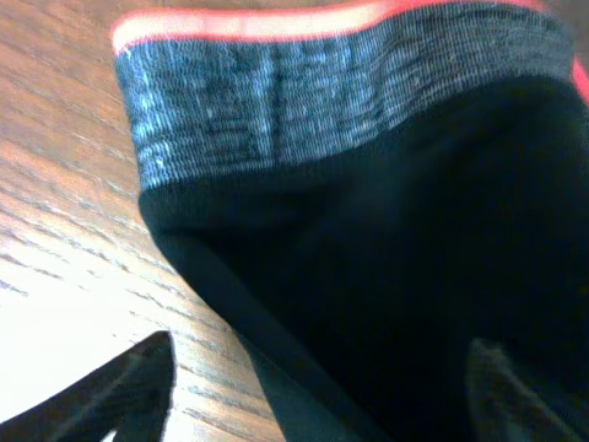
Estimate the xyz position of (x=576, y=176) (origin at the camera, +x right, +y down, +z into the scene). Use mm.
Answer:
(82, -13, 109)

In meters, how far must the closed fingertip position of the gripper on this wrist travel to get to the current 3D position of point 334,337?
0.02

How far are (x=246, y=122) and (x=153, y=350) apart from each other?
0.205 feet

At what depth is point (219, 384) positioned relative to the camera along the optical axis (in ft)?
0.42

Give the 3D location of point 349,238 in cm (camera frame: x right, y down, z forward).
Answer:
(1.6, 0.5, 11.5)

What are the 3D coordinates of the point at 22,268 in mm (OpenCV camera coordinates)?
(-79, 14, 121)

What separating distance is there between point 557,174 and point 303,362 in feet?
0.30

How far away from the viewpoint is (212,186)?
4.25 inches

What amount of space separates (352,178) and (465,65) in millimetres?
44

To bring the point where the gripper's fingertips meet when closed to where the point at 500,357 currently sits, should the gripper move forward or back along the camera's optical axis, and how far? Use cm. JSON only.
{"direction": "back", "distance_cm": 1.7}

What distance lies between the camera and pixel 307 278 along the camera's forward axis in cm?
11.5

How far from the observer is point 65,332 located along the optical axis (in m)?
0.12

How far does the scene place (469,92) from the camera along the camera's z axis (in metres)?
0.11

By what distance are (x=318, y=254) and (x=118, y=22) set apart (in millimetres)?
91

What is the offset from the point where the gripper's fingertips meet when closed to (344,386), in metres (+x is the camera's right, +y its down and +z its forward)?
(0.008, 0.013, 0.018)

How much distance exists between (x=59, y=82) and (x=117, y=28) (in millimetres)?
23

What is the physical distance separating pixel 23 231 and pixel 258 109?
0.08m

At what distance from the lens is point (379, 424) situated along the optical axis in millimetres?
112

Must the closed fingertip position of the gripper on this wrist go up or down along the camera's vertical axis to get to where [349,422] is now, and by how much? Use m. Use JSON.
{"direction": "down", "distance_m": 0.022}

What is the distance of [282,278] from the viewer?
115 mm

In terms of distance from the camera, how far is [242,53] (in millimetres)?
111

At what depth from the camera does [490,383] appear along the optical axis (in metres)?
0.08
